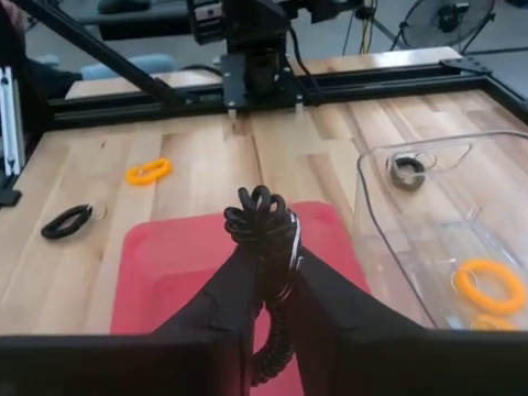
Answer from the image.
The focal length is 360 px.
the orange keychain at column 143, row 175 ahead of fingertips along the gripper's axis:
34.9 cm
the black spring keychain at column 77, row 215 left or right of hand:
Left
TCP lateral offset to the black coil at column 257, row 223:
Left: 0.4 cm
left or right from the jaws to the orange keychain at column 143, row 175:
Left
